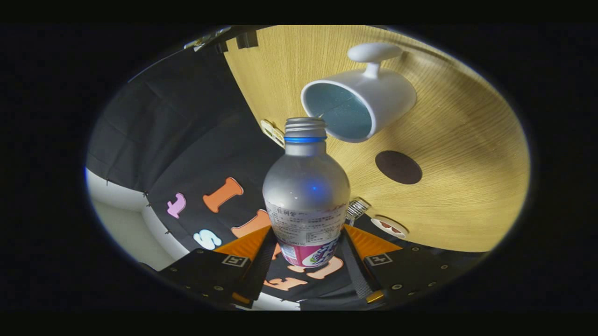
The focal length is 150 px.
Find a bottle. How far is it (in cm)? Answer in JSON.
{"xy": [306, 195], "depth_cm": 8.8}
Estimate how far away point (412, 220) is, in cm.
27.8
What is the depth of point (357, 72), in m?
0.083
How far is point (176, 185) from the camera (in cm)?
68.5
